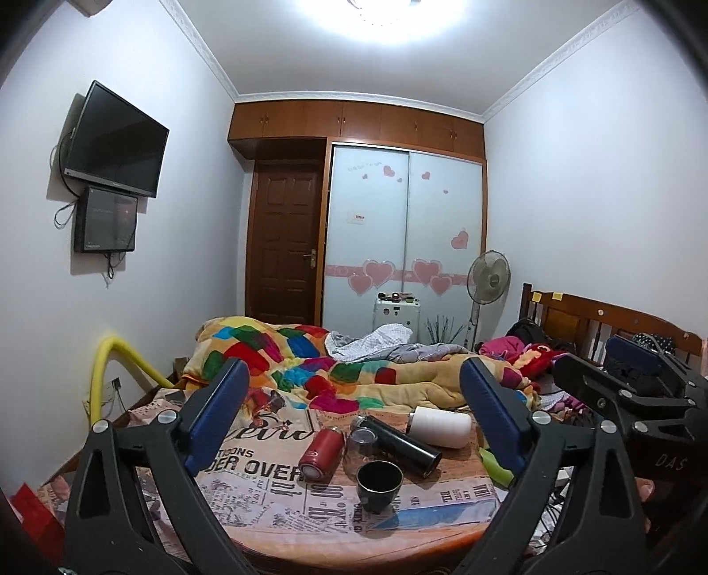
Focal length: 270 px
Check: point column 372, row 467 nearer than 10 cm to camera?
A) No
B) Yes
A
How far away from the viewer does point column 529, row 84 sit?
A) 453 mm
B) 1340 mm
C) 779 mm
B
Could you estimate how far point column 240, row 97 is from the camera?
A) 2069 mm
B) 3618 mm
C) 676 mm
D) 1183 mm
A
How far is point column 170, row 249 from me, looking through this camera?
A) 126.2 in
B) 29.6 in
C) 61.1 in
C
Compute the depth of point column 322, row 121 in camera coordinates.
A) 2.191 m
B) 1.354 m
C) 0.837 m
A
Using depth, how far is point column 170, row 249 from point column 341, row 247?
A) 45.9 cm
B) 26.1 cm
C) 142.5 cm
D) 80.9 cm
C
